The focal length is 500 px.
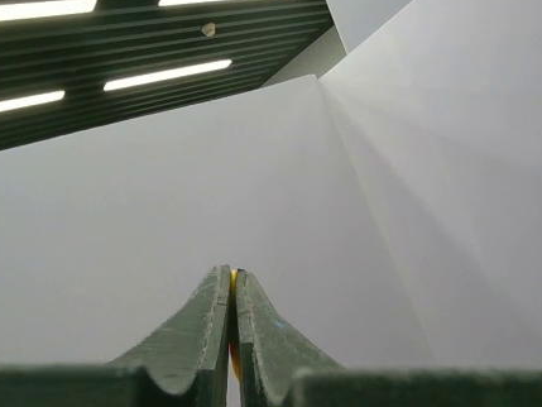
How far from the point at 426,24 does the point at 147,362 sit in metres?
0.89

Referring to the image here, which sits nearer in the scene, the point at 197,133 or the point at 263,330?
the point at 263,330

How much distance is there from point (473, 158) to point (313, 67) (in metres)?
3.75

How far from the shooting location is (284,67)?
4695 millimetres

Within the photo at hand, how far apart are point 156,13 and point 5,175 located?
245.0cm

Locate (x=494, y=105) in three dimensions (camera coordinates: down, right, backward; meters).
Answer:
(-0.154, 0.352, -0.809)

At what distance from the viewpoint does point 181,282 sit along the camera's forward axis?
2.746 feet

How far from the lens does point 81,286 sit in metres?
0.74

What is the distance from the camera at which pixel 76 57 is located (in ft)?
9.60

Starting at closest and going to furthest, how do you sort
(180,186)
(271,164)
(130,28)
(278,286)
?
1. (180,186)
2. (278,286)
3. (271,164)
4. (130,28)

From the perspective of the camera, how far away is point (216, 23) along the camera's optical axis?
338.8 cm

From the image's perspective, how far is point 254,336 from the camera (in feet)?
0.30

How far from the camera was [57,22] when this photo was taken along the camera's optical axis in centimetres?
252.1

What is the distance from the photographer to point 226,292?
0.388 feet

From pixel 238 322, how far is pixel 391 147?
95.9 cm

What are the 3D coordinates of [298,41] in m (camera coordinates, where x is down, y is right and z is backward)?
(-1.410, 0.236, -4.382)

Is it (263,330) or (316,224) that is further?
(316,224)

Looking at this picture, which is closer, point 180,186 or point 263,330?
point 263,330

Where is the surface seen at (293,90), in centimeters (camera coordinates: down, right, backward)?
(-24.6, 4.8, -109.9)

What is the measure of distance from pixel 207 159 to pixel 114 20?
7.186ft

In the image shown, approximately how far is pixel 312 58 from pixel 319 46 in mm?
126

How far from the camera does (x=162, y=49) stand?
3382mm

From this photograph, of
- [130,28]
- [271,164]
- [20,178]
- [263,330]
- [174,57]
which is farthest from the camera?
[174,57]
